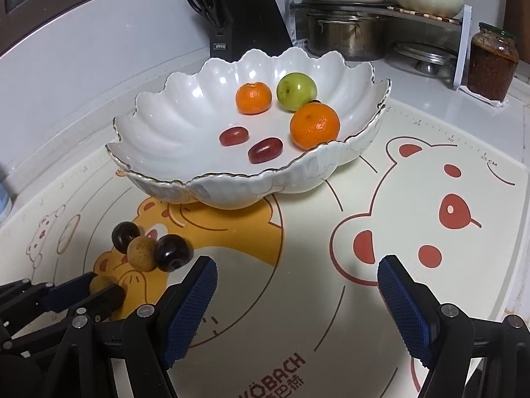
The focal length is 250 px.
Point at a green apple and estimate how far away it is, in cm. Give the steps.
Position in the image: (296, 89)
Opposite edges: (278, 100), (312, 79)
Size in pixels = sqrt((312 - 278)^2 + (100 - 79)^2) = 40 px
True size: about 4.7 cm
Depth = focal length * true size / size in pixels = 250 * 4.7 / 40 = 29.4 cm
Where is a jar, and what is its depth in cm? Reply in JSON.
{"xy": [493, 55], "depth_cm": 29.9}
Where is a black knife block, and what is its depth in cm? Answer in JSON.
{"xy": [250, 12], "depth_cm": 37.2}
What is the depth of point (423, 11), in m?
0.354
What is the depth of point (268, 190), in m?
0.159
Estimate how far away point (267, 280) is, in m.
0.162
